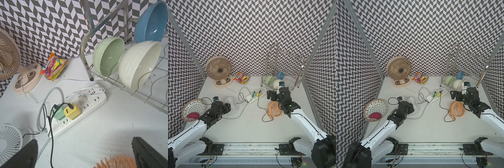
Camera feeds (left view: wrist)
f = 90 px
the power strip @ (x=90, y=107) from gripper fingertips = 224 mm
